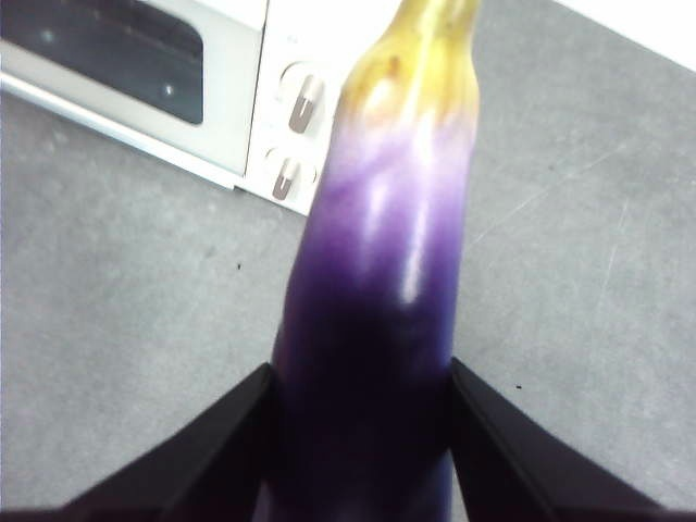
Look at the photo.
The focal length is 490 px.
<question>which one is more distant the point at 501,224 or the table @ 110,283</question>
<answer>I think the point at 501,224.</answer>
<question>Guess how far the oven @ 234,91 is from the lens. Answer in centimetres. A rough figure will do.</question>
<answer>About 30 centimetres from the camera.</answer>
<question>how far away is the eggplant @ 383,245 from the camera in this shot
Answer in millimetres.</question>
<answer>About 95 millimetres from the camera.</answer>
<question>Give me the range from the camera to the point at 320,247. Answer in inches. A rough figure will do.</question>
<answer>Looks like 4 inches.</answer>
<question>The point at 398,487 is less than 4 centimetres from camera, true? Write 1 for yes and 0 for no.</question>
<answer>0</answer>
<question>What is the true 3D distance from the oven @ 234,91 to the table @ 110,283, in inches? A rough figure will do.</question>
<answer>7 inches</answer>
